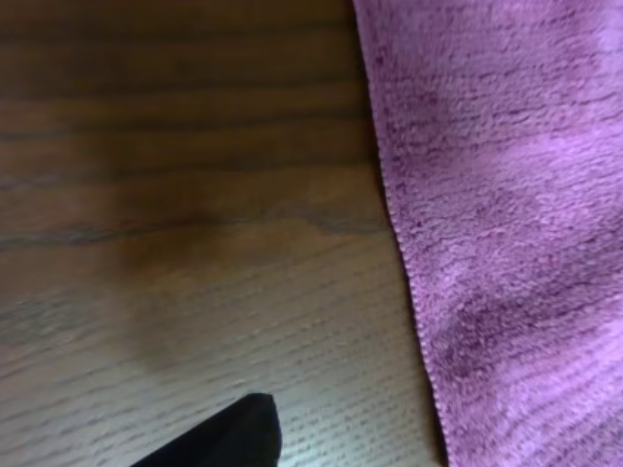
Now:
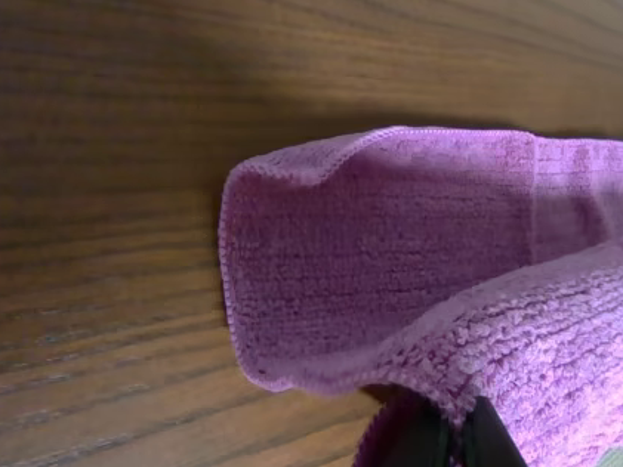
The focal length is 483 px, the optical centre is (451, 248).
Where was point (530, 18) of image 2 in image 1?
out of view
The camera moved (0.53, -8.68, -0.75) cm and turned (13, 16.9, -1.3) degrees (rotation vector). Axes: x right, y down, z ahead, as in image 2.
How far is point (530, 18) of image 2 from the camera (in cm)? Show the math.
Match in image 1: out of view, so can't triangulate
Depth ≈ 27.7 cm
